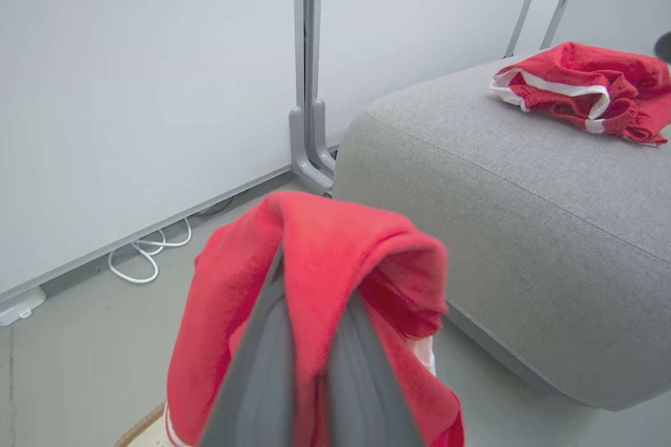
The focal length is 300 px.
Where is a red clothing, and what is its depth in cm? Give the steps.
Position in the image: (604, 89)
Edge pixels: (578, 126), (594, 47)
Apparent size = √((594 - 578)² + (126 - 47)²) = 81 px
True size ≈ 10.6 cm
Distance from the camera = focal length × true size / apparent size = 300 × 10.6 / 81 = 39.3 cm
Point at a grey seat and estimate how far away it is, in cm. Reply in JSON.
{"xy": [566, 212], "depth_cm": 33.1}
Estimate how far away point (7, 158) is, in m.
0.454
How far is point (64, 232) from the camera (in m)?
0.569
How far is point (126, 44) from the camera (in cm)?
48.4
